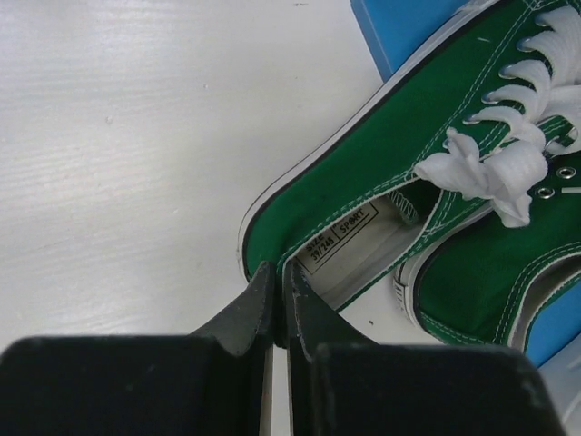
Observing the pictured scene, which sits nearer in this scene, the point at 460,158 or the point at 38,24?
the point at 460,158

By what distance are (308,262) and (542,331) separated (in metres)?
0.20

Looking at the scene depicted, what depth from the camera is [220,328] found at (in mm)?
79

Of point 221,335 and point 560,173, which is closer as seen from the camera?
point 221,335

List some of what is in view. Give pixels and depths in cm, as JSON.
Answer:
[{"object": "green shoe", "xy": [363, 173], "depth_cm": 15.1}]

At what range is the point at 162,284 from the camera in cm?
19.1

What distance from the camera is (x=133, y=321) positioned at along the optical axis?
0.623 feet

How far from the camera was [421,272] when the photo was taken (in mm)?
189

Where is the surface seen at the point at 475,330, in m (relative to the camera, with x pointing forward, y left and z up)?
(0.163, -0.086, -0.050)

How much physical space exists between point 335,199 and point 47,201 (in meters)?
0.14

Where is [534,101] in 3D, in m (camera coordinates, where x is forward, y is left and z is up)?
(0.135, -0.094, 0.046)

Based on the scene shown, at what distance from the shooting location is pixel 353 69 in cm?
20.1

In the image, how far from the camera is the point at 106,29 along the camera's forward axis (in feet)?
0.55

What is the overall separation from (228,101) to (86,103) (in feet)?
0.22

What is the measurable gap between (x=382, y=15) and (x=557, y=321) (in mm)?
241

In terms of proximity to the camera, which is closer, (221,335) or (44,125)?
(221,335)

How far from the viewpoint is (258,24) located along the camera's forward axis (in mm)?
185

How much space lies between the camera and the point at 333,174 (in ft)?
0.53
